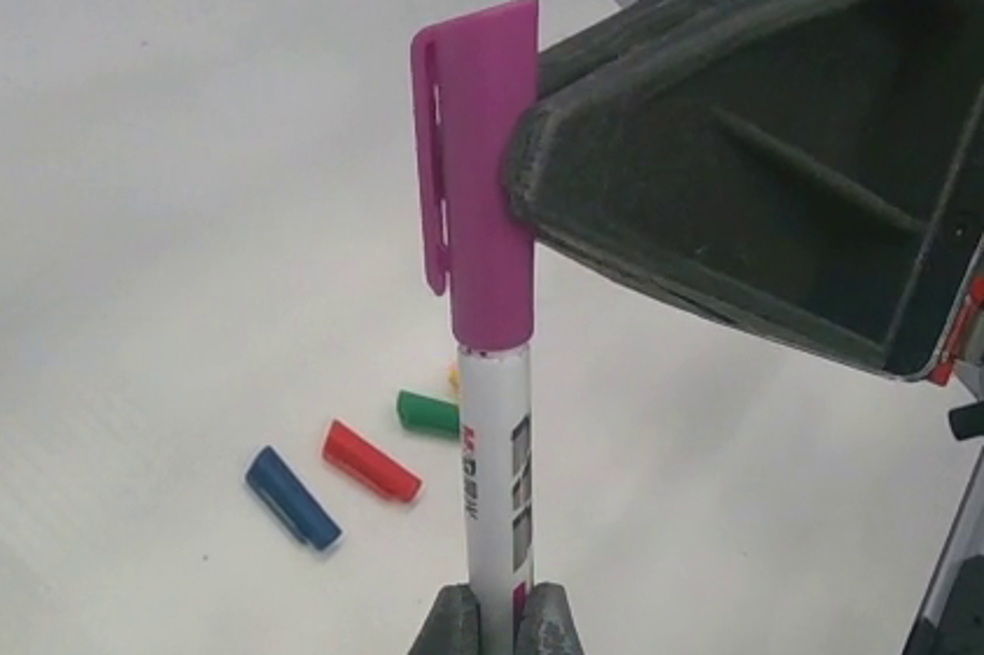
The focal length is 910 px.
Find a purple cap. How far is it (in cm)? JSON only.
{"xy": [476, 61], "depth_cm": 10.5}
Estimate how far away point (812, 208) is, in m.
0.139
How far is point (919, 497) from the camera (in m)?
0.546
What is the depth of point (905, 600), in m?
0.496
